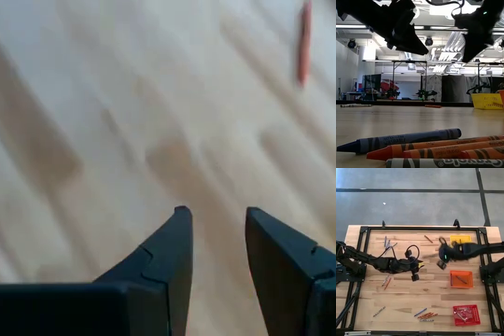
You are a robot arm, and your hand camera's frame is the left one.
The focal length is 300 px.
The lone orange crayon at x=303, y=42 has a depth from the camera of 300 millimeters.
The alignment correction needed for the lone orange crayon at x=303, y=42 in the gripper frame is 96 millimeters right and 67 millimeters up.
